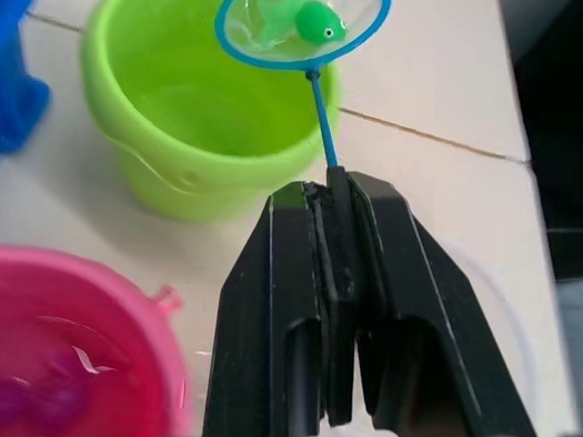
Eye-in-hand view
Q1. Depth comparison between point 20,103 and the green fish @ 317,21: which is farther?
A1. point 20,103

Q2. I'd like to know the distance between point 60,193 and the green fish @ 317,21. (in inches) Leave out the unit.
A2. 6.4

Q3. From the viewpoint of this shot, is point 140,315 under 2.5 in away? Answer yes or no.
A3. no

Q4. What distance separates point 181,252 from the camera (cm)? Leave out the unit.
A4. 24.2

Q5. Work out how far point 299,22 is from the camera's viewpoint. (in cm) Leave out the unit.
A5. 17.7

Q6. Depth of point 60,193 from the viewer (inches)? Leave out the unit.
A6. 9.2

